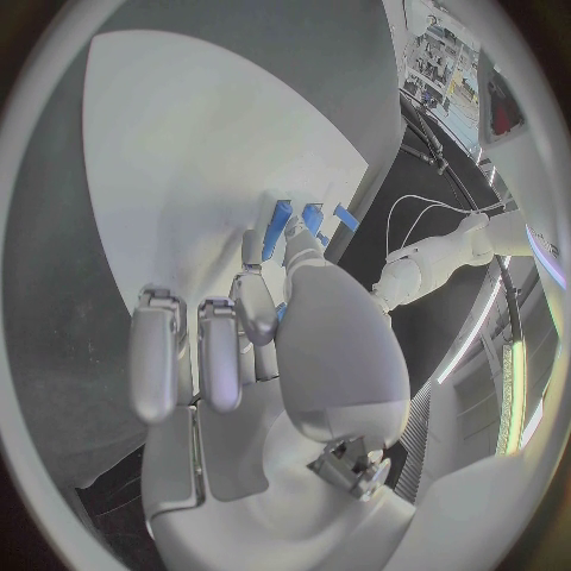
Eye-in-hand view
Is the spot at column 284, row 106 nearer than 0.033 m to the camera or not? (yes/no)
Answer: No
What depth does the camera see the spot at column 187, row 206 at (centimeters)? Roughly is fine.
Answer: 8 cm
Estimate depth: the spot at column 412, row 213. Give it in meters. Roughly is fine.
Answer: 0.54 m
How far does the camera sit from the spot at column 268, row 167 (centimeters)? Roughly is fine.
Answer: 11 cm
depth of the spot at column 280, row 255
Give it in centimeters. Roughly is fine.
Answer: 18 cm
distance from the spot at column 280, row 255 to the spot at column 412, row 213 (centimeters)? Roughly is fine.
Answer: 72 cm
